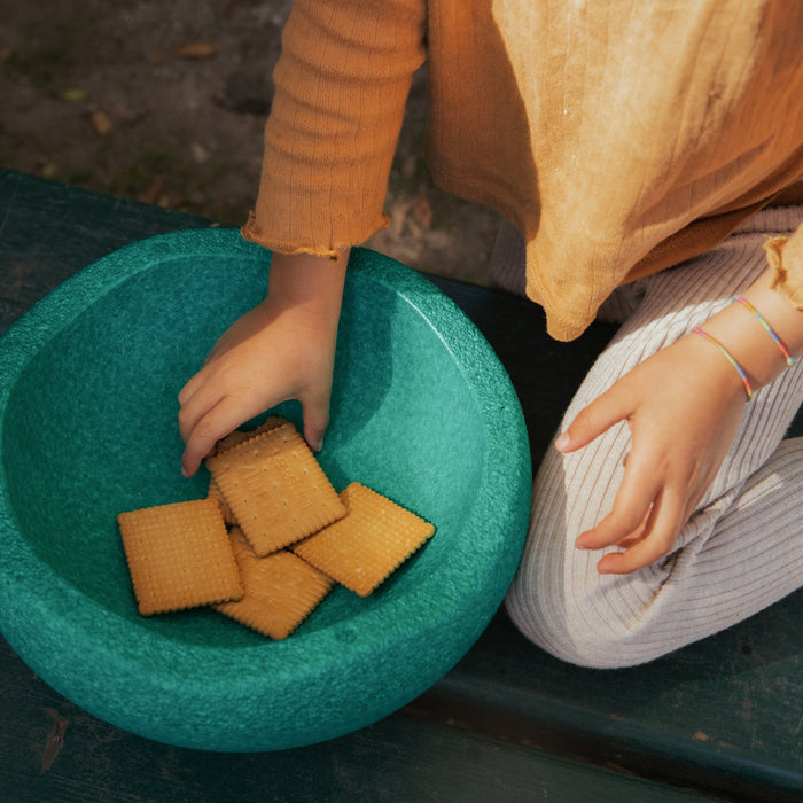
Please tell me the depth of the rainbow bracelet seen at (729, 359) as seen from the camera. A rough figure will do.
Somewhere near 0.61 m.

Which lies at a shorter distance from the camera: the surface at (759, 41) or the surface at (493, 124)?
The surface at (759, 41), it seems.

depth from camera for the square cracker seen at (365, 540)
A rough figure will do.
0.64 m from the camera.

What's the distance from my viewpoint to the surface at (597, 2)? A rough figure will do.
Estimated at 0.57 m.

What depth would a depth sensor at the camera report for the surface at (789, 270)? A rough figure will do.
Roughly 0.58 m from the viewpoint.

Estimate the true distance between the rainbow bracelet seen at (729, 359) and the square cracker seen at (365, 540). A rough figure will do.
I'd say 0.20 m.

